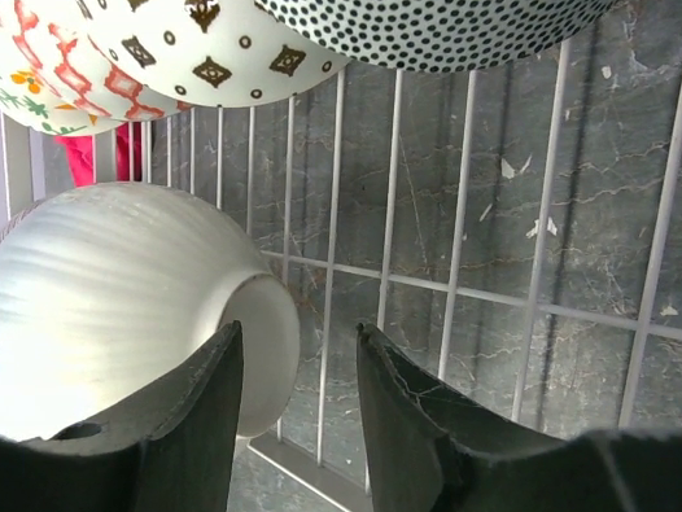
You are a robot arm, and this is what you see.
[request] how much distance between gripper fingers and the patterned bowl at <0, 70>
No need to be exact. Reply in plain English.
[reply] Distance from the claw tips to the patterned bowl at <0, 70> is estimated at 21cm.
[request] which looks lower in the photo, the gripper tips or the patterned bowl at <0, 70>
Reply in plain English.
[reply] The gripper tips are lower in the photo.
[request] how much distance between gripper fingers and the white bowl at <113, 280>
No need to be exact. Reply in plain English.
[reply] Distance from the claw tips to the white bowl at <113, 280> is estimated at 6cm.
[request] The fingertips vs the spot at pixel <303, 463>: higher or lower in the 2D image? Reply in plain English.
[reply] In the 2D image, the fingertips appear higher than the spot at pixel <303, 463>.
